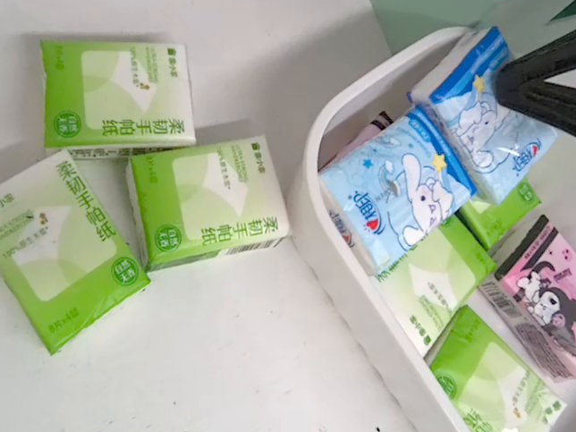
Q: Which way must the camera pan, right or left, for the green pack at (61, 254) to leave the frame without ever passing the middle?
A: Right
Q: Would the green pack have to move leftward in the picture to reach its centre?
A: No
